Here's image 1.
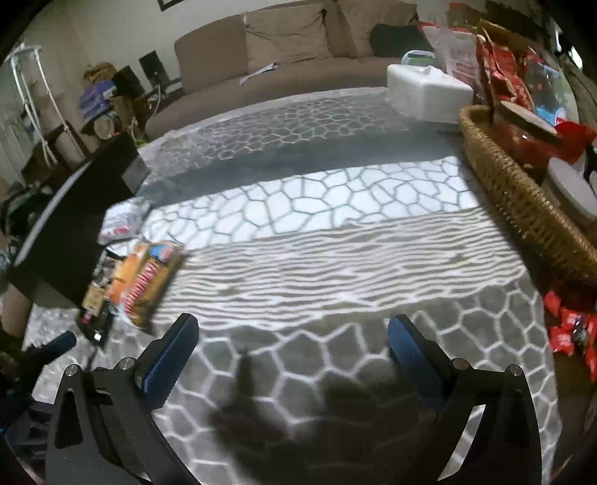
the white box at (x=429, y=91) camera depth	24 centimeters
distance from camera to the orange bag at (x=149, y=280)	18 centimeters
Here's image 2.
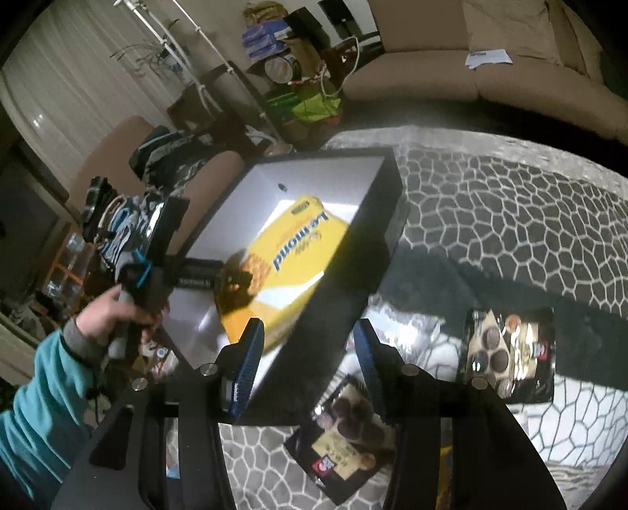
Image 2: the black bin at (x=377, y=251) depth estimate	27 centimeters
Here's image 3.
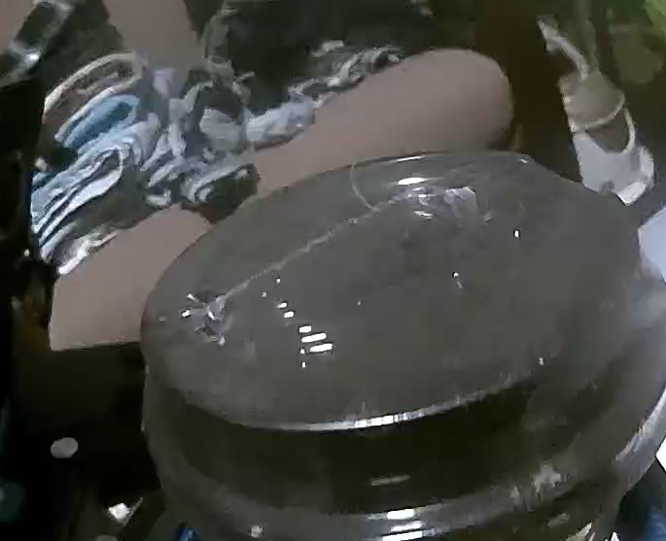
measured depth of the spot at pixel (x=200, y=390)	8 centimeters
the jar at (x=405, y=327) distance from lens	8 centimeters
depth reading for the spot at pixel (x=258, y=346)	8 centimeters
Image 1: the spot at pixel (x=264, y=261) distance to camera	20 centimeters
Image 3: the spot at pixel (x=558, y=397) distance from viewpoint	7 centimeters
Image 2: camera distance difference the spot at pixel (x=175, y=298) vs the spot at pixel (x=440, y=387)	30 centimeters
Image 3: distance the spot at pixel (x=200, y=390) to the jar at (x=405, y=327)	3 centimeters
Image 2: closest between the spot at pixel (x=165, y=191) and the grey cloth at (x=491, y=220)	the grey cloth at (x=491, y=220)
